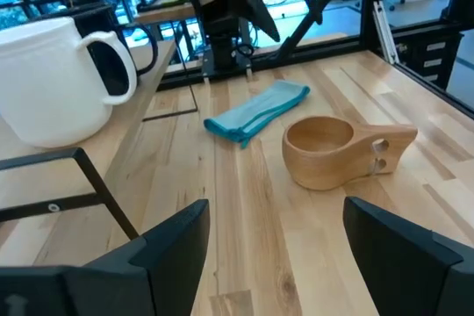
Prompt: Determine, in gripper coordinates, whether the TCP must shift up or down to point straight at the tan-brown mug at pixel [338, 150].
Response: down

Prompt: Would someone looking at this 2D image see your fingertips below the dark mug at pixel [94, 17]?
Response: yes

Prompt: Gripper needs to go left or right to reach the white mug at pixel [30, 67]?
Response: left

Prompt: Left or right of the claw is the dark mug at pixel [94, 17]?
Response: left

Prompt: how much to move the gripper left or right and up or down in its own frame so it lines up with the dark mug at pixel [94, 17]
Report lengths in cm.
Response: left by 16.0 cm and up by 9.3 cm

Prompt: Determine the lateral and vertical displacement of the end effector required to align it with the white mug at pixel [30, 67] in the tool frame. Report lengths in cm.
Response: left by 16.2 cm and up by 5.0 cm

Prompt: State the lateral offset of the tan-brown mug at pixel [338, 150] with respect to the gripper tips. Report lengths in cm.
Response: right by 9.0 cm

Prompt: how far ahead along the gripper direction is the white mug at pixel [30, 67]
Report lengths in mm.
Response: 108 mm

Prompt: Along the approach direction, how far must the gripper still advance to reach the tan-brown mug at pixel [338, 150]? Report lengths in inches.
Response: 8.2 in

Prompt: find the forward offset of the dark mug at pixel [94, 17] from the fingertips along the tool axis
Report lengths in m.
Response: 0.206 m

